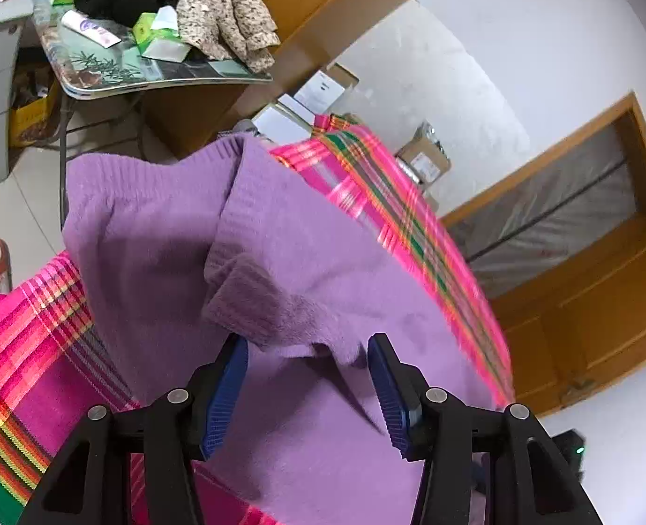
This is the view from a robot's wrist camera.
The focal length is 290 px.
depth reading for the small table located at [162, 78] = 37.3 cm
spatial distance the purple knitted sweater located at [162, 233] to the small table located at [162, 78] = 44.2 cm
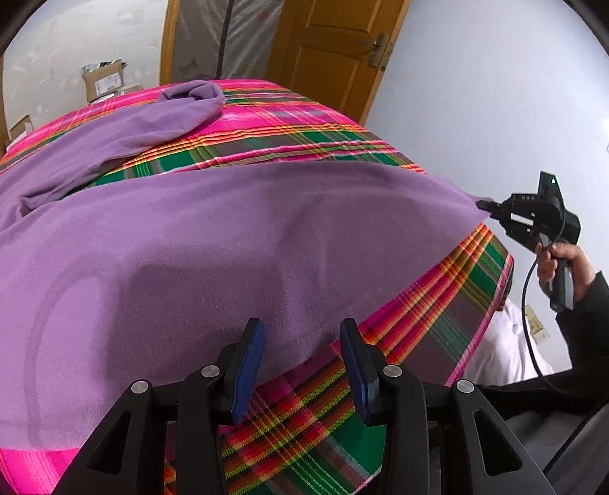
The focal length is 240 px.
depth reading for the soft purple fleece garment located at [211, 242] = 15.1 cm
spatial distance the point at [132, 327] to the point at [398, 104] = 143.4 cm
